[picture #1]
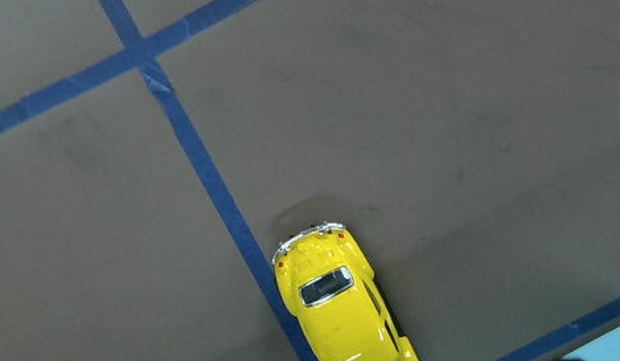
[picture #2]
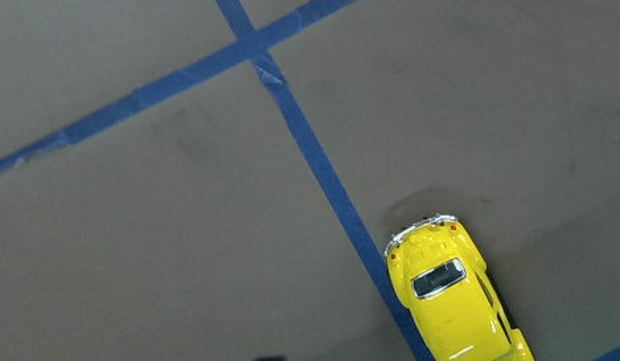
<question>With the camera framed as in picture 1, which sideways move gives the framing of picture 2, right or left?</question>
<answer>left</answer>
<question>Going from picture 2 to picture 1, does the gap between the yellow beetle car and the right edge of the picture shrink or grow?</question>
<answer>grow</answer>
